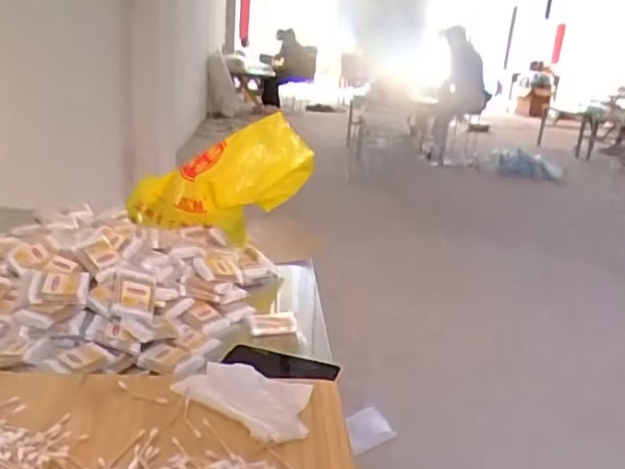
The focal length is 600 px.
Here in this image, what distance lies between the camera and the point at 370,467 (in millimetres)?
1490

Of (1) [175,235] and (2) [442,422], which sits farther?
(2) [442,422]

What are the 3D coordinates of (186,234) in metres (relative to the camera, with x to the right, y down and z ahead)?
(-0.260, -0.001, 1.233)

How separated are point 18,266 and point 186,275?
0.260 metres

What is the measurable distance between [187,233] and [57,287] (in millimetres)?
411

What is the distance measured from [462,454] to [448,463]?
62 millimetres

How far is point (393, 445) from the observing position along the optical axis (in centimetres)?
152.6

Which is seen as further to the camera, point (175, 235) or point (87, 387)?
point (175, 235)

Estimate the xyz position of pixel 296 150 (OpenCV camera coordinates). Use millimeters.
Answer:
(-35, -184, 1312)

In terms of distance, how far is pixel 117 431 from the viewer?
0.668 metres

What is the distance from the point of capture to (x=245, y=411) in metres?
0.638

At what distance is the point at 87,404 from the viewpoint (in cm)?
67.5

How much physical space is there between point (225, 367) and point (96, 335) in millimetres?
219

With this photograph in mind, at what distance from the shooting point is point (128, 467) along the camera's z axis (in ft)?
1.773

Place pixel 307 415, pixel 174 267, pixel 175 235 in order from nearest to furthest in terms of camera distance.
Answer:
pixel 307 415
pixel 174 267
pixel 175 235

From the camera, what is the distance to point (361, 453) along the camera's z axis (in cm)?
147.0

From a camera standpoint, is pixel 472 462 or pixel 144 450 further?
pixel 472 462

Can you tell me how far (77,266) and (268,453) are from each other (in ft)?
1.517

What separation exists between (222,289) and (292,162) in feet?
1.370

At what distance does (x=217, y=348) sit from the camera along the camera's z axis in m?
0.878

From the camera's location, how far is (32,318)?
0.800 m

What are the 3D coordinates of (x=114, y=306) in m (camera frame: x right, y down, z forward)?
(-0.285, 0.103, 0.856)

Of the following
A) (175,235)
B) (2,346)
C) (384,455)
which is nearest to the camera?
(2,346)
